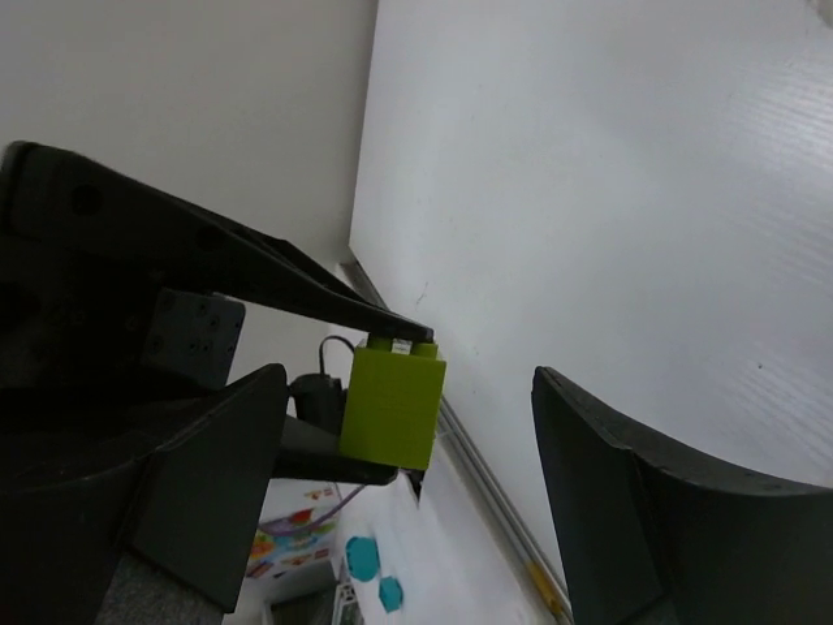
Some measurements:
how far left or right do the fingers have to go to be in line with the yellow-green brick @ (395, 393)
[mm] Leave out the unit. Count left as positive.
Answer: 5
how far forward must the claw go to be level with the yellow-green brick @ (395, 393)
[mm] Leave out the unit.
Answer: 8
